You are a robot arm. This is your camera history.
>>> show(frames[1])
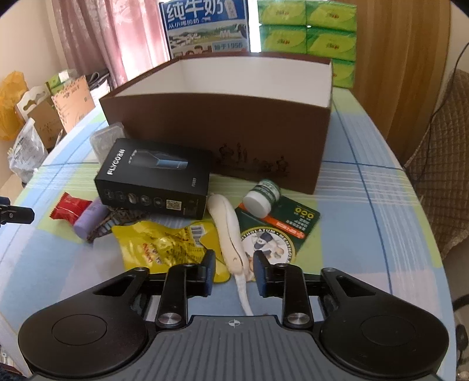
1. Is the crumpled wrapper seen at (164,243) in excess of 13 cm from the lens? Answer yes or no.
Yes
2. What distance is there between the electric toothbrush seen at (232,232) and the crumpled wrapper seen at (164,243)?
About 6.9 cm
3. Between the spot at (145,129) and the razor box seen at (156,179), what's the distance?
About 12.2 cm
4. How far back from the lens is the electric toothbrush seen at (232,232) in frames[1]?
About 22.2 cm
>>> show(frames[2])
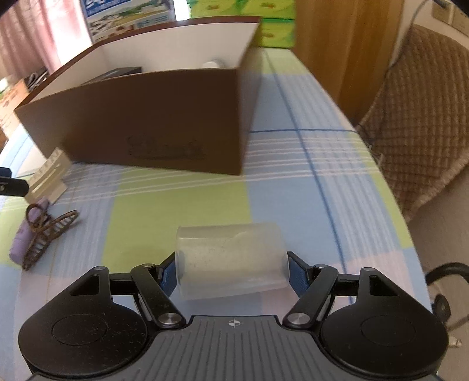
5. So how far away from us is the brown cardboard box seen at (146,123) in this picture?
About 18.7 cm
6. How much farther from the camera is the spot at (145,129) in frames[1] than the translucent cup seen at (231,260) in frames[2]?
17.5 cm
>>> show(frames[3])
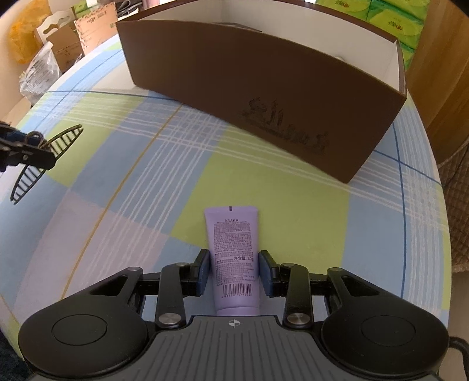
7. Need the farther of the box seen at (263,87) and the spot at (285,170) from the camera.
The spot at (285,170)
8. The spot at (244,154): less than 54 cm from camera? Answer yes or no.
Yes
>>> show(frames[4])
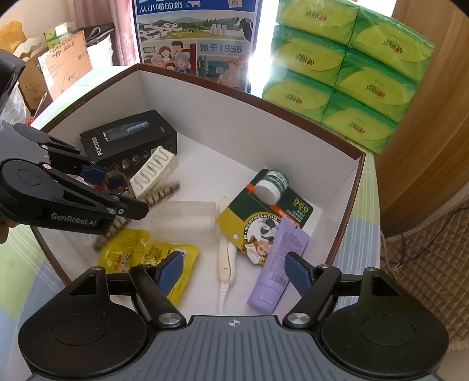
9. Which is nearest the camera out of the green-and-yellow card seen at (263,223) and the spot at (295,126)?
The spot at (295,126)
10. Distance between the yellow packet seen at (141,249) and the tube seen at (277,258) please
About 15.5 cm
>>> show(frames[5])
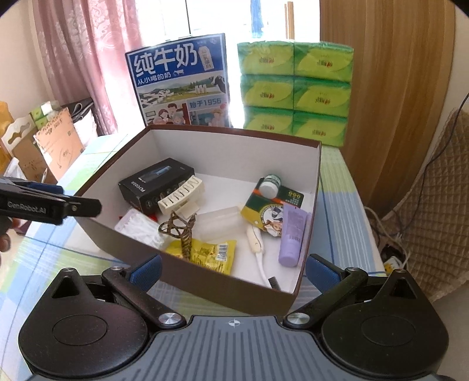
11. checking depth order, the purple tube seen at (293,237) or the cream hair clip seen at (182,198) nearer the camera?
The purple tube
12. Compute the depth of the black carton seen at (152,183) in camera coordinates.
About 37.4 cm
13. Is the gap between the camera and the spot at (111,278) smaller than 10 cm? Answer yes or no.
Yes
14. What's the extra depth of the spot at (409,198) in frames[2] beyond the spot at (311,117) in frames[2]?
About 24.3 cm
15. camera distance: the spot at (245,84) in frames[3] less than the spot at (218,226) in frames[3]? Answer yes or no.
No
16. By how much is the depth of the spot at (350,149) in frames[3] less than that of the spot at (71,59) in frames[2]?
8.7 cm
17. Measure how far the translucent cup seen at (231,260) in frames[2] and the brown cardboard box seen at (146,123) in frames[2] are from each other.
About 15.0 cm
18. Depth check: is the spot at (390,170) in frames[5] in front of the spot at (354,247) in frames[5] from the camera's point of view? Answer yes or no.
No
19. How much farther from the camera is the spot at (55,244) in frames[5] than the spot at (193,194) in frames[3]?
16.6 cm
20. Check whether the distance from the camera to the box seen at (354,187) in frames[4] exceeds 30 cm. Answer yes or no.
No
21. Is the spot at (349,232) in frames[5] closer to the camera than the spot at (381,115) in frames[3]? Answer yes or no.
No
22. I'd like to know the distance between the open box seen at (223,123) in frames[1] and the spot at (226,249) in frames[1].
About 13.8 cm
